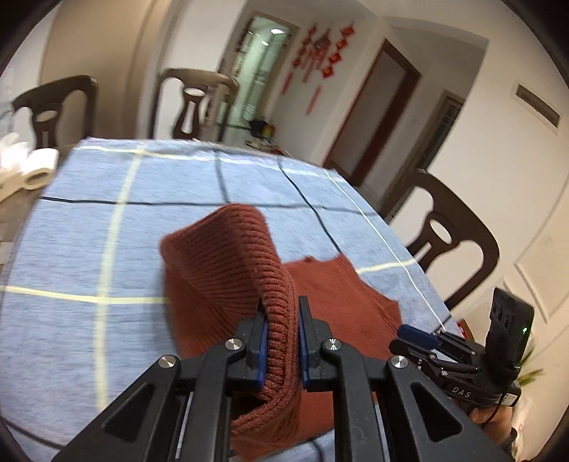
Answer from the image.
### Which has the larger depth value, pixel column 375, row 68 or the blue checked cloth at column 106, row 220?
Pixel column 375, row 68.

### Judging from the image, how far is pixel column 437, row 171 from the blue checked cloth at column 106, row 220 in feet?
~5.5 ft.

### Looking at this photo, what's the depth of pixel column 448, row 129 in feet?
~6.1 ft.

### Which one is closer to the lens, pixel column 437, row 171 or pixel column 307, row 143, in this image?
Pixel column 437, row 171.

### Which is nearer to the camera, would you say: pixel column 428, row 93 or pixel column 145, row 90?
Pixel column 145, row 90.

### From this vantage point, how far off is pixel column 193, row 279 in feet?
~0.5 ft.

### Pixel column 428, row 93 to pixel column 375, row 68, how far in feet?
~3.0 ft.

